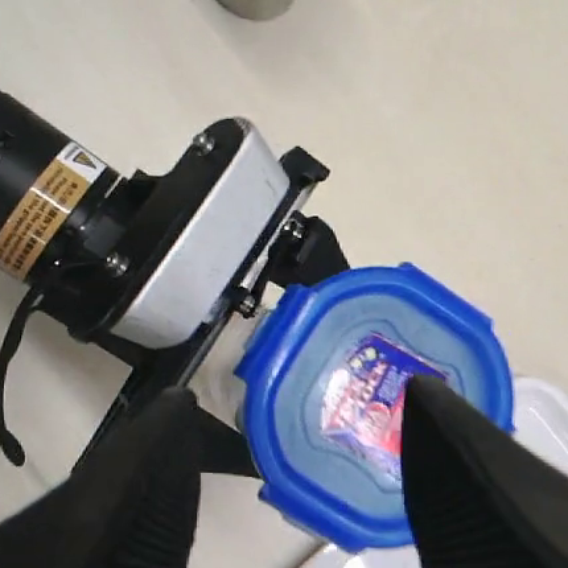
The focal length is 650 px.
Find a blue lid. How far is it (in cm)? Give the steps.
Location: (326, 363)
Edges: (285, 514), (449, 291)
Span in the image = √((449 − 285)² + (514 − 291)²) = 277 px
Actual span ≈ 8.9 cm
Distance = focal length × actual span / span in the image = 650 × 8.9 / 277 = 20.9 cm
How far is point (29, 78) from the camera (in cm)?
41.6
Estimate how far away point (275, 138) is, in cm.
44.0
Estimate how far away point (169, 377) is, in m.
0.222
